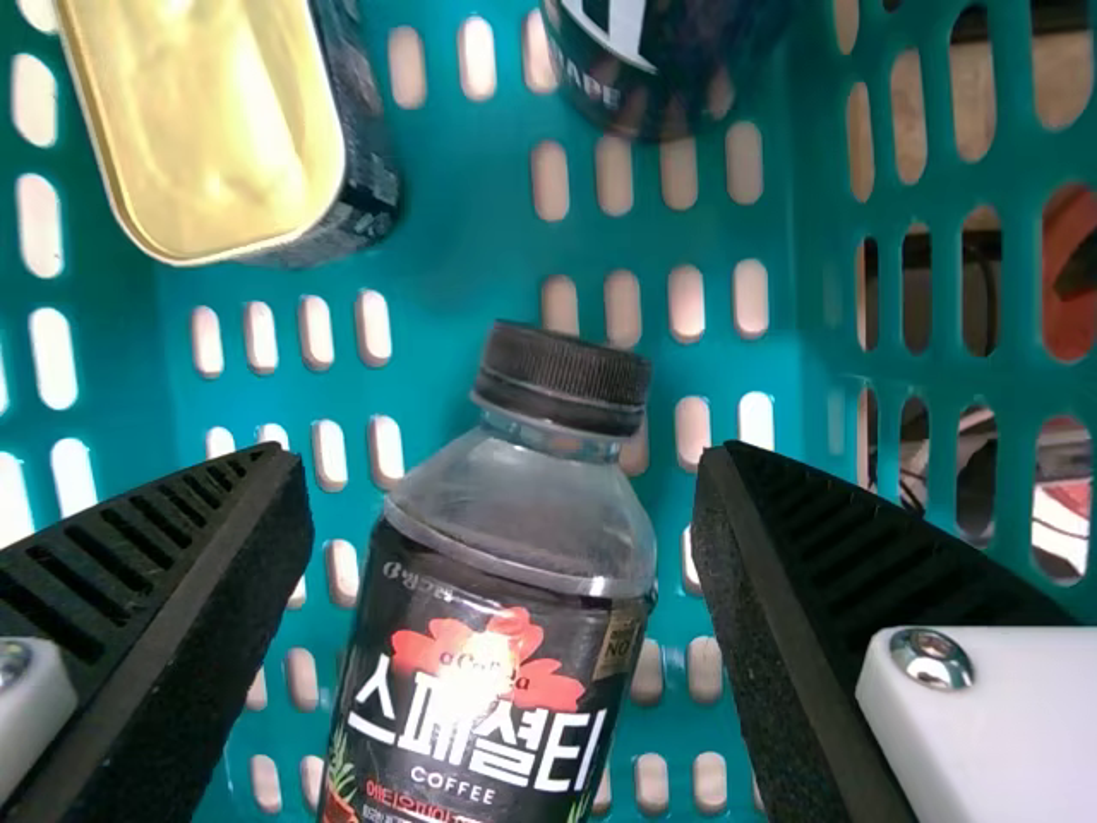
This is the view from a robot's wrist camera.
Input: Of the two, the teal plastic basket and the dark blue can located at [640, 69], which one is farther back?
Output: teal plastic basket
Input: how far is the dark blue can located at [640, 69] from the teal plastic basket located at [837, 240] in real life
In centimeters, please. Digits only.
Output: 6.9
